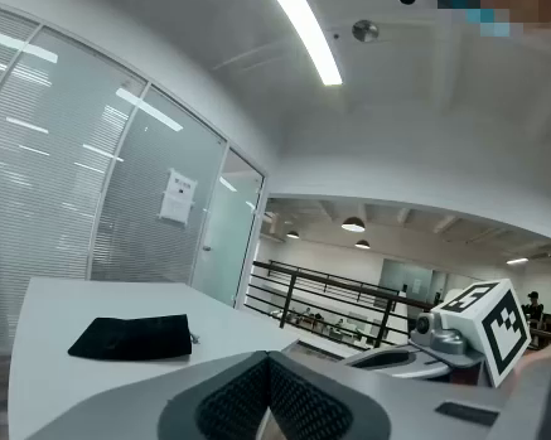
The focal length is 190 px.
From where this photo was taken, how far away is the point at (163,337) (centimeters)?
40 centimeters

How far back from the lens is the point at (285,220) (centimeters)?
487 centimeters

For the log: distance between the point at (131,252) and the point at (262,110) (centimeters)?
250 centimeters

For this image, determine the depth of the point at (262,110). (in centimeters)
268 centimeters

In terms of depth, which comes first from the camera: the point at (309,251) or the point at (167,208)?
the point at (167,208)

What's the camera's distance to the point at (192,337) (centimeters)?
52 centimeters

